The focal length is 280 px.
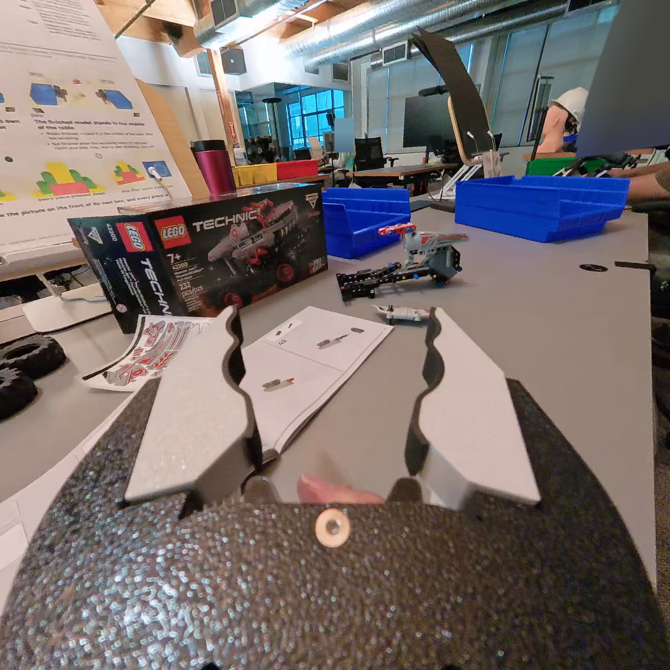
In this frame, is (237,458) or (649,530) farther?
(649,530)

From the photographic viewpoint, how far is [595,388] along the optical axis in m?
0.231

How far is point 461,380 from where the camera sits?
0.088 m

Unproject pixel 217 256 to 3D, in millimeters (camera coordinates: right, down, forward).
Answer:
(-148, -99, 354)

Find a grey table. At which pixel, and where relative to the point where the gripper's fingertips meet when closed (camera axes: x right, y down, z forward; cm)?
[543,362], offset (19.5, 4.0, 11.0)

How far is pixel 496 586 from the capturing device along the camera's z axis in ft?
0.142

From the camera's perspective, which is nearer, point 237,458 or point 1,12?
point 237,458

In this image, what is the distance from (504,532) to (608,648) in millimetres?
16

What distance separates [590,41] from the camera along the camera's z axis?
491.7cm

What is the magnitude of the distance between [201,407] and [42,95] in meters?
0.521

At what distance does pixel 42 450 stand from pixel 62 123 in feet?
1.306

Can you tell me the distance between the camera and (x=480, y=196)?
68.8cm

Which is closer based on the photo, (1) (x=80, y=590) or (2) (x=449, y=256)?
(1) (x=80, y=590)

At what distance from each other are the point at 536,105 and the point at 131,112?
90.85 inches

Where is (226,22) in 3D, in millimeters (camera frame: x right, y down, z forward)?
(-1594, -4576, 4121)

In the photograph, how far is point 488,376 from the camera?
0.090 meters

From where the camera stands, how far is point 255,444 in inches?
2.97

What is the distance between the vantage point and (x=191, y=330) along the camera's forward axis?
0.340 m
